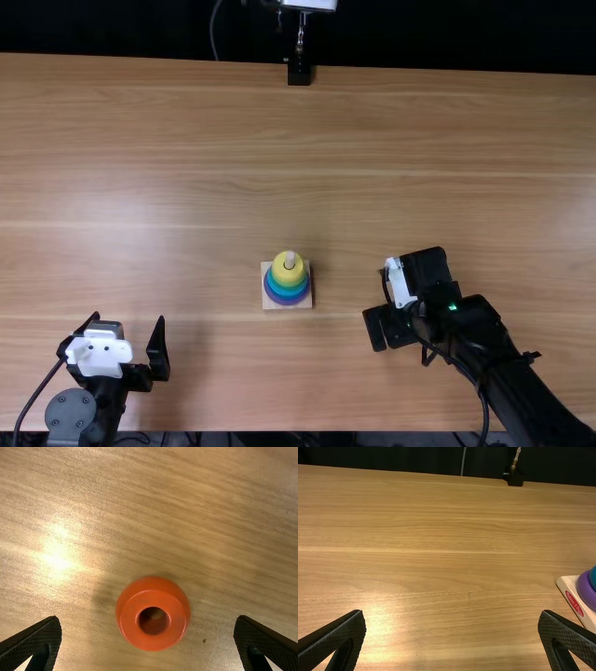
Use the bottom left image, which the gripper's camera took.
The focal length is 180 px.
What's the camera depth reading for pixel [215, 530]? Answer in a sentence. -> The depth is 0.107 m.
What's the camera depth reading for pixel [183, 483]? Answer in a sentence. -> The depth is 0.103 m.
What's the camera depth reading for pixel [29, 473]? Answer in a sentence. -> The depth is 0.105 m.
